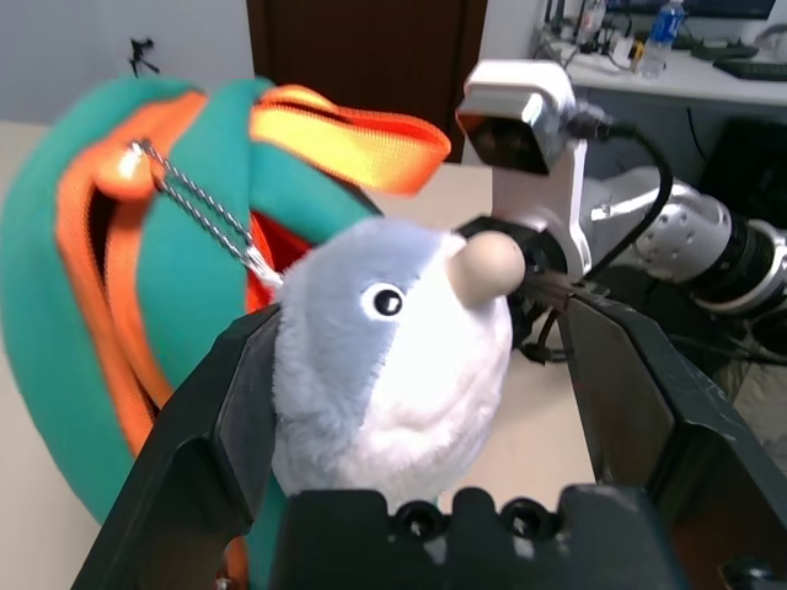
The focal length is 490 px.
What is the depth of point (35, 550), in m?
0.27
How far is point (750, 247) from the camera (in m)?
0.30
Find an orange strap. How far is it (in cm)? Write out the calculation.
Position in the image: (386, 153)
Edge pixels: (252, 115), (437, 166)
Span in pixels = sqrt((437 - 252)^2 + (166 - 115)^2) = 192 px
True span ≈ 6.6 cm
Depth = focal length * true span / span in pixels = 490 * 6.6 / 192 = 16.8 cm
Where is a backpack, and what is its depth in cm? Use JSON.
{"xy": [124, 282], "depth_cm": 12.7}
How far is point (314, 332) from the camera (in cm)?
10.8
